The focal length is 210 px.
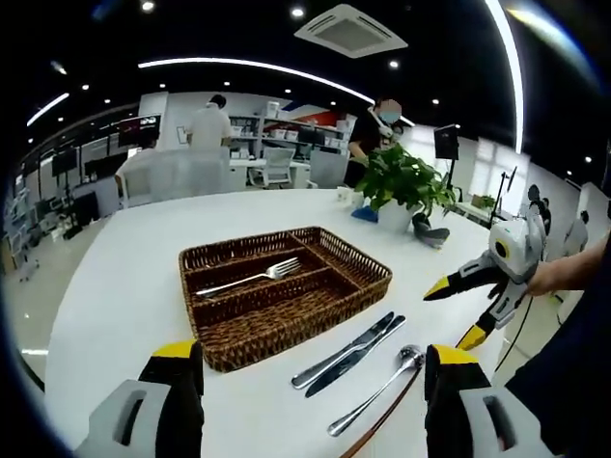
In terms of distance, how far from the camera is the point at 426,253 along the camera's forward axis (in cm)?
58.6

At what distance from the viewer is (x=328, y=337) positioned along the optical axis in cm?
26.6

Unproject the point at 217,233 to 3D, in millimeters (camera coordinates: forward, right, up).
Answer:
(545, -251, -10)

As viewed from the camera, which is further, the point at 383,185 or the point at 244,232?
the point at 383,185

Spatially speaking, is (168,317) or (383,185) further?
(383,185)

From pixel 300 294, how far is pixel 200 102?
15.779ft

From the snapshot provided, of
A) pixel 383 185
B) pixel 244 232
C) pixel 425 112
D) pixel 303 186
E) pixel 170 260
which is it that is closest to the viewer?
pixel 170 260

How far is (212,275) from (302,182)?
2.712 metres

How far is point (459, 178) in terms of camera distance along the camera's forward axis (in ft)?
12.412

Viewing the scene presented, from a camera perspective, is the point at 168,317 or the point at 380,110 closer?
the point at 168,317

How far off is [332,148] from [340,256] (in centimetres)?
480.6

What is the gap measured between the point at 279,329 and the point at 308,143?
4.171 metres

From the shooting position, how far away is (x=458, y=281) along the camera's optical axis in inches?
9.01

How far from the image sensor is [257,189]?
2.712 meters

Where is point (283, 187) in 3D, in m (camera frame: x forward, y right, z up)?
(2.857, -0.317, 0.592)

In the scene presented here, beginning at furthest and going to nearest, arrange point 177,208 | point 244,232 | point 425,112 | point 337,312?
1. point 425,112
2. point 177,208
3. point 244,232
4. point 337,312

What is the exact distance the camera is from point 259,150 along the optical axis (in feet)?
13.514

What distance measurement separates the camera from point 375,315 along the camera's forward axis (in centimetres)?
31.5

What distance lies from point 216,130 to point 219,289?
2125 mm

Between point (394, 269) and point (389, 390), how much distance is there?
32.8cm

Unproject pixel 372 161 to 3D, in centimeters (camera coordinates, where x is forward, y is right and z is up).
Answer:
(65.3, 22.6, 23.7)

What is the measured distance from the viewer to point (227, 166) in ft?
3.323

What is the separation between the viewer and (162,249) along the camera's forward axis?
43.0cm
